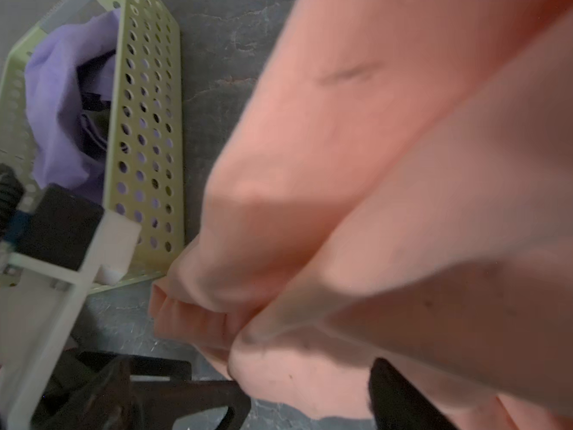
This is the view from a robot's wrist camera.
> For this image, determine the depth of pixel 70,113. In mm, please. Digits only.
225
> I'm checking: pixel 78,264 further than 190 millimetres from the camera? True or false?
False
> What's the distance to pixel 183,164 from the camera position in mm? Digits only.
259
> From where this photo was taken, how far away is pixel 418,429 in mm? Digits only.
72
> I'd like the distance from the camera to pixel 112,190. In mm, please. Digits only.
178
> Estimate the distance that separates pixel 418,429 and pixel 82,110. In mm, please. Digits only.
300
